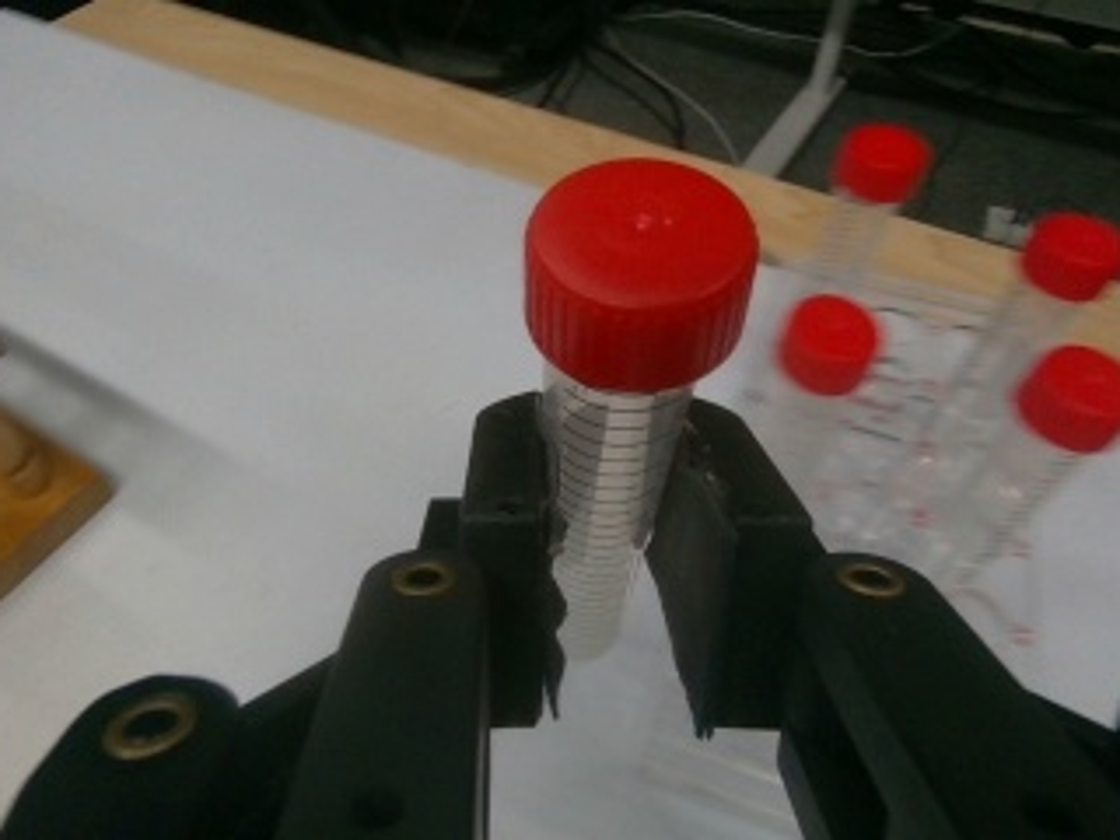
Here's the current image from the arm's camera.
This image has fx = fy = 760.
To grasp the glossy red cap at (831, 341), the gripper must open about 0.7 inches.
